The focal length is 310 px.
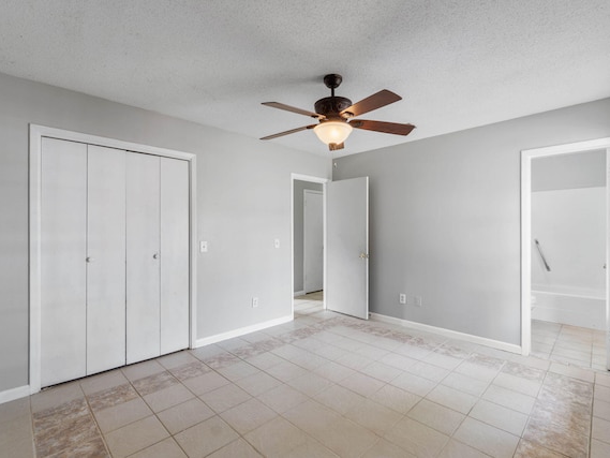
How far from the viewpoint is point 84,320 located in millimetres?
2710

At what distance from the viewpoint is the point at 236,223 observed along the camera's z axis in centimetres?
375

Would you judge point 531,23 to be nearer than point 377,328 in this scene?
Yes

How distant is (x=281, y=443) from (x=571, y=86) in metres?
3.43

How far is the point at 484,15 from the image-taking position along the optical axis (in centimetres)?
167

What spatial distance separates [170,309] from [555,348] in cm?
418

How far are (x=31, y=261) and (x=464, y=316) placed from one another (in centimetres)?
424

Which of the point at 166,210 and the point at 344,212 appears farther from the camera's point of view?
the point at 344,212

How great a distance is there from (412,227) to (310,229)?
8.21 feet

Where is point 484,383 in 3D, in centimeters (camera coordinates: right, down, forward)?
(151, 130, 260)

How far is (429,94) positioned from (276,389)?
2791mm

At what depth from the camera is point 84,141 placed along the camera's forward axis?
2.70 meters

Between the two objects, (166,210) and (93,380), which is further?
(166,210)

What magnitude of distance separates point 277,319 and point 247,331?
19.3 inches

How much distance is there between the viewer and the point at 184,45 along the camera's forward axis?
6.48ft

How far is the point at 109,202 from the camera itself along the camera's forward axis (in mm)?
2858

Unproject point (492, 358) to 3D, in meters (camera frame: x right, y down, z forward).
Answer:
(1.88, 1.30, 3.09)

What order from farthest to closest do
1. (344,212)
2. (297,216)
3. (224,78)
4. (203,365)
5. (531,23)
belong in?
(297,216) → (344,212) → (203,365) → (224,78) → (531,23)

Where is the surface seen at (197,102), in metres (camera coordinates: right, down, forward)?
(-0.99, -1.17, 2.86)

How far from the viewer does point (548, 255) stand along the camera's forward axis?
4.97 m

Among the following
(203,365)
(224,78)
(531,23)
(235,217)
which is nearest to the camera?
(531,23)

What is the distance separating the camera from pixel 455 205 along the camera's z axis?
12.1 feet

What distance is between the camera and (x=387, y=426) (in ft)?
6.68
